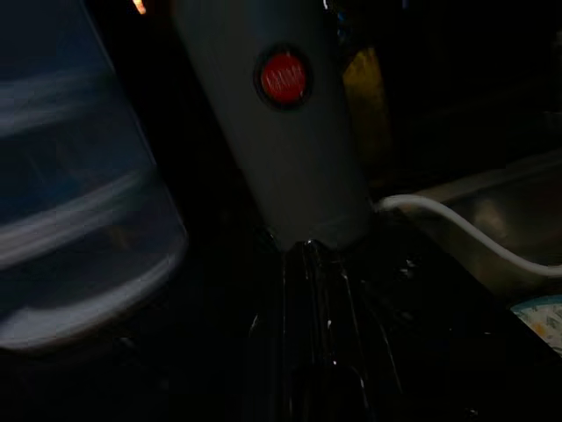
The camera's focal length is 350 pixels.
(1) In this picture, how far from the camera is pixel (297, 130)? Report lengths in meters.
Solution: Approx. 0.298 meters.
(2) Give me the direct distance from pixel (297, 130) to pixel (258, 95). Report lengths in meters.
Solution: Approx. 0.043 meters.
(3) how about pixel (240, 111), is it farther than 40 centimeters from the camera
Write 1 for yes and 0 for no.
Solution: 0
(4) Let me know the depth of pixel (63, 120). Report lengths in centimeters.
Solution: Approx. 31.2 centimeters.
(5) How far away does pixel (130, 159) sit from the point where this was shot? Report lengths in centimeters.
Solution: Approx. 36.6 centimeters.
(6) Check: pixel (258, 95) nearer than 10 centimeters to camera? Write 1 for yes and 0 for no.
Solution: 0
